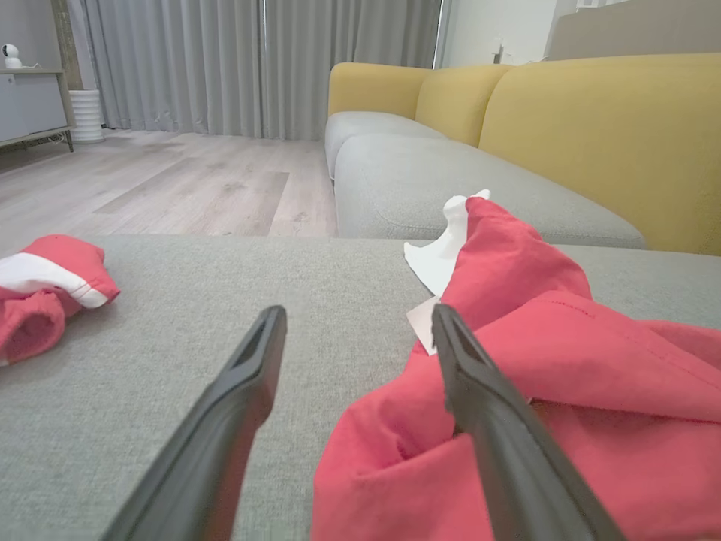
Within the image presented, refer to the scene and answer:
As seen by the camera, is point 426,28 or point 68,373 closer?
point 68,373

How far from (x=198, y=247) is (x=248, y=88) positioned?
135.68 inches

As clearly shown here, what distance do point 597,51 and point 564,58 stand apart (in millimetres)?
211

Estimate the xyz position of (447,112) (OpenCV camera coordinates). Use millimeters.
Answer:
(463, -843, 1993)

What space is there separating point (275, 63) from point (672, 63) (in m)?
3.178

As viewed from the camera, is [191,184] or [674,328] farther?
[191,184]

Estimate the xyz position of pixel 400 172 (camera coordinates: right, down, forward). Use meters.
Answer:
(0.094, -0.228, 0.868)

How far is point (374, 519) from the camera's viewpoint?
129mm

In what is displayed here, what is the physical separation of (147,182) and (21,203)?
538mm

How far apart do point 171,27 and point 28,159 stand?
67.40 inches

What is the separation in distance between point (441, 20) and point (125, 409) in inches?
148.17

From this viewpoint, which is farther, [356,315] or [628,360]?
[356,315]

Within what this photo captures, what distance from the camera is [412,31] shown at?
325.7 cm

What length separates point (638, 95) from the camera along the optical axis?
2.636ft

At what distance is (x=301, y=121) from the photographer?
11.425 feet

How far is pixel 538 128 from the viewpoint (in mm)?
1168

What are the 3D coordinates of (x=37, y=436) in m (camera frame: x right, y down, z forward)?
(-0.164, 0.084, 0.174)

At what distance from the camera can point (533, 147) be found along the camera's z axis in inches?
46.88

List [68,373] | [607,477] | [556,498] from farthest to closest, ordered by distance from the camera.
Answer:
[68,373] > [607,477] > [556,498]

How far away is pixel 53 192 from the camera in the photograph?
1.647 m

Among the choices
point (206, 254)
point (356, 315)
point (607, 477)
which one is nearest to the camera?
point (607, 477)

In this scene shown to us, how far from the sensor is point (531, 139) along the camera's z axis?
1.204m

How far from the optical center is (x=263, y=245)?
408 millimetres
